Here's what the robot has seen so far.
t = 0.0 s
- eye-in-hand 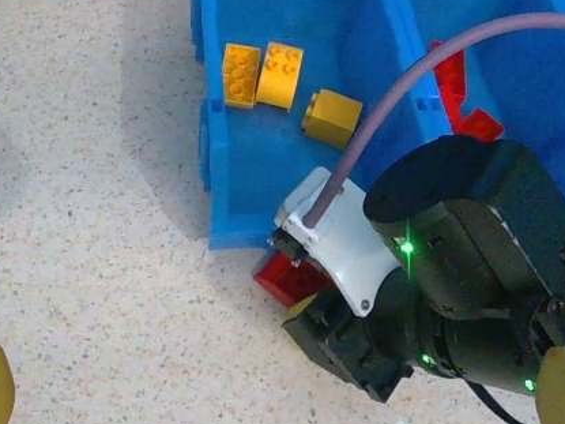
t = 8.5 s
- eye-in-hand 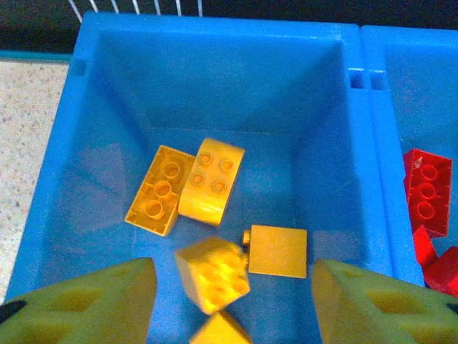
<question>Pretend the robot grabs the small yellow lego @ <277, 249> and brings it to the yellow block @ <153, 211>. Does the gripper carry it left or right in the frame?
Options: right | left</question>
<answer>left</answer>
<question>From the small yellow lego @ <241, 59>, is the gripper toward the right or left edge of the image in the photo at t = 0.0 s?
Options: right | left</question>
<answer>right</answer>
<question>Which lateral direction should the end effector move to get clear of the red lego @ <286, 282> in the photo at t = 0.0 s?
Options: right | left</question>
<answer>left</answer>
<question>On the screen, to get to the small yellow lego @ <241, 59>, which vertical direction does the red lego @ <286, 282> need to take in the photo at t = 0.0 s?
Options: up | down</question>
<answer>up</answer>
